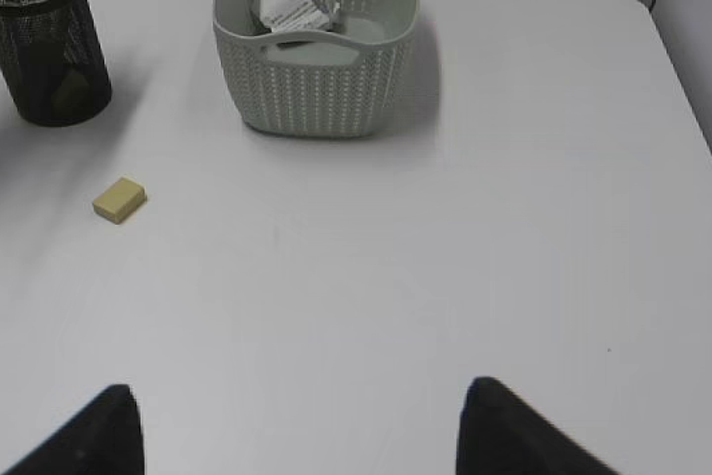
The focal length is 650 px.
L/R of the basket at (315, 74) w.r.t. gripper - Right.
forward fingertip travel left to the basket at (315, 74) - 38.6 cm.
